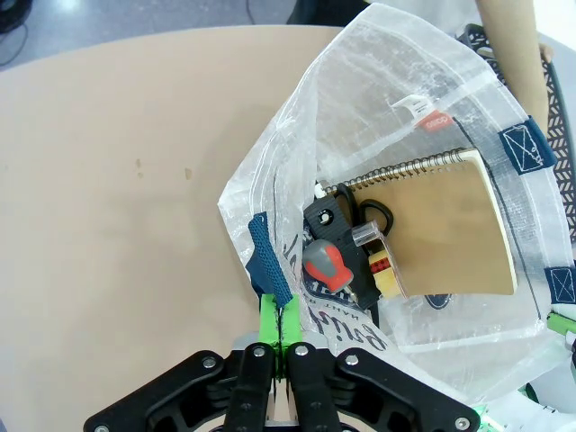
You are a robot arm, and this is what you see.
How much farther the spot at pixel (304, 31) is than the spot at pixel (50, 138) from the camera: 7.3 cm.
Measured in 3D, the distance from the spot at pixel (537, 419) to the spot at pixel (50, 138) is 107.8 cm.
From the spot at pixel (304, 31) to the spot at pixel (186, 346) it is 42.4 cm.
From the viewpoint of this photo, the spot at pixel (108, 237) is 33.1 cm away.
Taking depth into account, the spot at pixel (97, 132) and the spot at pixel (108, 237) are 12.4 cm apart.
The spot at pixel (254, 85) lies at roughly 37.3 cm from the camera.
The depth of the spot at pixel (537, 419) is 50.7 cm.
